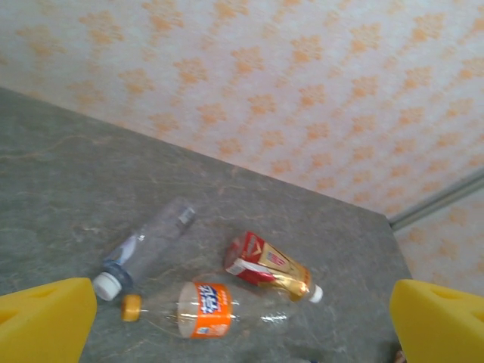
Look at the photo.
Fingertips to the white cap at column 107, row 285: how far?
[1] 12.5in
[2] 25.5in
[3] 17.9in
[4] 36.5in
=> [1] 12.5in
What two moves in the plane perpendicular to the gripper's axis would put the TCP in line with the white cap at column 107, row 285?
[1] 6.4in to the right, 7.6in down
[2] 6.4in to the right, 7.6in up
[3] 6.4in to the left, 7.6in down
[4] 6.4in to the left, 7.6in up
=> [3] 6.4in to the left, 7.6in down
